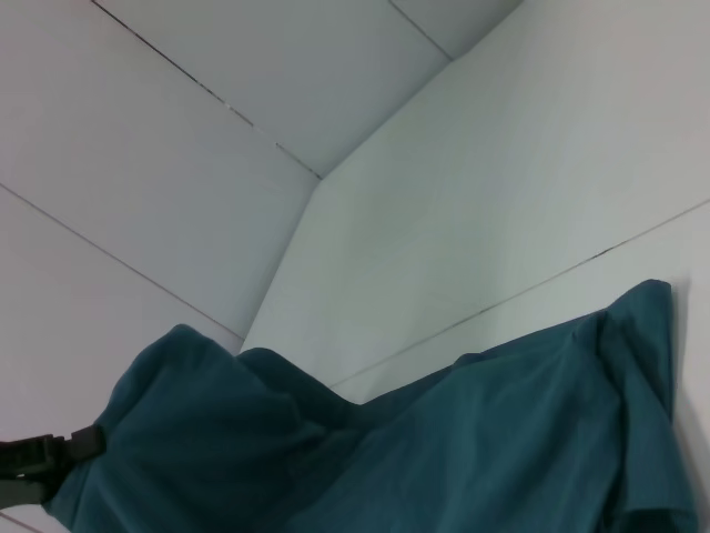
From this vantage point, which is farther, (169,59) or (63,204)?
(169,59)

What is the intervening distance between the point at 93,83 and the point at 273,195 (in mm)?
359

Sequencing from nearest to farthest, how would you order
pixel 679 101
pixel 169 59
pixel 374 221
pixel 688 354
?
1. pixel 688 354
2. pixel 679 101
3. pixel 374 221
4. pixel 169 59

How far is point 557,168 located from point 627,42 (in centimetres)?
14.2

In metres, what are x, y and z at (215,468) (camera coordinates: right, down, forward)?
(-0.108, 0.147, 0.500)

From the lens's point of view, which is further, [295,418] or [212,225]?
[212,225]

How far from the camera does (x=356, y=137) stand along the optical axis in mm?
1253

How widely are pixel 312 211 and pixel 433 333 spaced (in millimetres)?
705

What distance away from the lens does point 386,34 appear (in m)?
1.075

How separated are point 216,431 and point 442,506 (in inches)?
7.21

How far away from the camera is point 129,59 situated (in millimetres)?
1226

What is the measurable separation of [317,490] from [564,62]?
492 mm

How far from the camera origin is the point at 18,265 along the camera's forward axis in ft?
3.108

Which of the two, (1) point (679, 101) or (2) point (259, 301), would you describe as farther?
(2) point (259, 301)

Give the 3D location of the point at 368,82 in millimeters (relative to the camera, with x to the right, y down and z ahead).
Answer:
(13, -320, 1154)

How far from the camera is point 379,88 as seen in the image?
115.3cm

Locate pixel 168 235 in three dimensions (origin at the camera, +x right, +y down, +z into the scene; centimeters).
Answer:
(-31.8, -5.5, 110.9)

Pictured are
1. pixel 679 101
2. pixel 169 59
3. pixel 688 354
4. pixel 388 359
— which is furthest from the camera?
pixel 169 59

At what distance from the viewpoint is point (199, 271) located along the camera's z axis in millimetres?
1114

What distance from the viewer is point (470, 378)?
0.463 metres

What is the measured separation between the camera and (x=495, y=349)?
0.494 metres

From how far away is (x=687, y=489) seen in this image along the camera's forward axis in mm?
296

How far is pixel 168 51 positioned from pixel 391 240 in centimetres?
70.8
